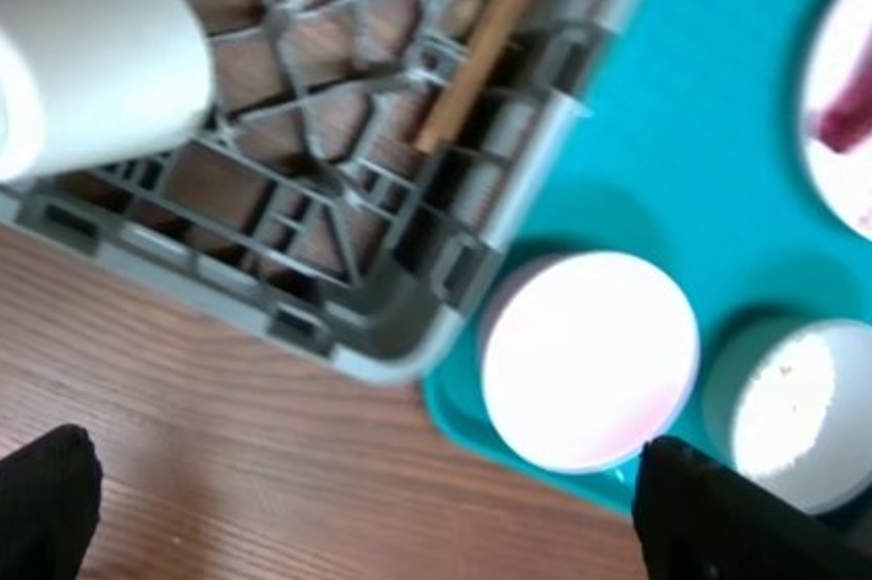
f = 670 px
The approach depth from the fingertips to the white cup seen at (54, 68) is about 14.0 cm.
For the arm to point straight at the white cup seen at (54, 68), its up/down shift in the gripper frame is 2.4 cm up.
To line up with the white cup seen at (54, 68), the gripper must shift left.
